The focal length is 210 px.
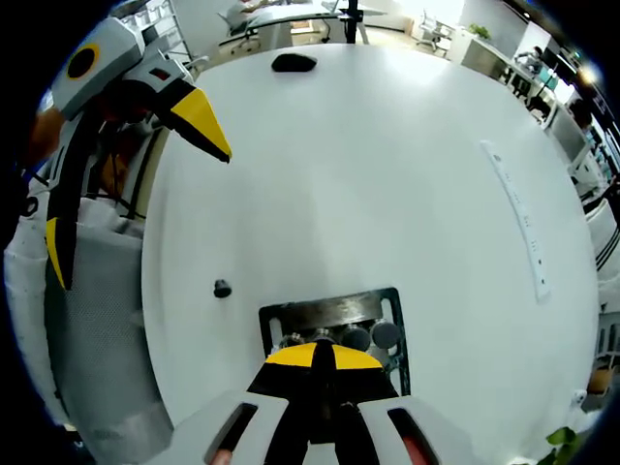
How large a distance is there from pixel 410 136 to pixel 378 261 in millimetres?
197

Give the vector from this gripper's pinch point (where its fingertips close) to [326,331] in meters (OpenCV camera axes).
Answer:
(0.001, 0.000, 0.014)

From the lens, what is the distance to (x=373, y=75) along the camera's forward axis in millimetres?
300

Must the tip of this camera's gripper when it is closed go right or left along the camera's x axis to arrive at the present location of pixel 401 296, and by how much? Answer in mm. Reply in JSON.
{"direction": "right", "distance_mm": 78}

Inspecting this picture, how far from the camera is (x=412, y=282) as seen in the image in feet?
0.641

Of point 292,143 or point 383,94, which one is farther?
point 383,94

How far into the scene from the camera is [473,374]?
0.531ft

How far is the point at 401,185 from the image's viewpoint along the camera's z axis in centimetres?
22.5

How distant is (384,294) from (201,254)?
0.654 ft

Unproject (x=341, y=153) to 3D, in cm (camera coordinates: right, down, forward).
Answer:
(2.7, -11.7, 23.8)

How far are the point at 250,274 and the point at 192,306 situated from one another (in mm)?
82

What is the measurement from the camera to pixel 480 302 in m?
0.186

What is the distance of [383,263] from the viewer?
0.659 feet

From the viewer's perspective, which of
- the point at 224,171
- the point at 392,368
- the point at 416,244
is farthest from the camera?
the point at 224,171

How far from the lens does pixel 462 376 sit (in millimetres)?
163

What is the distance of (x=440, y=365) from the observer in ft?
0.556

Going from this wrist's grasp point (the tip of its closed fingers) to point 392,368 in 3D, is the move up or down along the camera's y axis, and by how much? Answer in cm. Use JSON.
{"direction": "down", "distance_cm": 5.8}

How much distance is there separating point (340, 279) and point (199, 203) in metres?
0.195

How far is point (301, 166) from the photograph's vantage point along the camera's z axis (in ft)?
0.765

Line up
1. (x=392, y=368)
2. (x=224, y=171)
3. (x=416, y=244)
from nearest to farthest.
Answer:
(x=392, y=368)
(x=416, y=244)
(x=224, y=171)

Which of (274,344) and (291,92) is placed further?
(291,92)

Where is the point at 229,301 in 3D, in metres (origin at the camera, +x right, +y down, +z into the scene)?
(-0.094, 0.057, 0.193)

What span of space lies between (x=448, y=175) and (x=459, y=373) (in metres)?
0.254

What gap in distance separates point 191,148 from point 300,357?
33.0 centimetres

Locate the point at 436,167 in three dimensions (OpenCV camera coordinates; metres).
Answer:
(0.160, -0.110, 0.234)

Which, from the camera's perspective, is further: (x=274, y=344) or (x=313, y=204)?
(x=313, y=204)

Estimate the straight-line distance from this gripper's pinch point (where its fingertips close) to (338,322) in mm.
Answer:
22
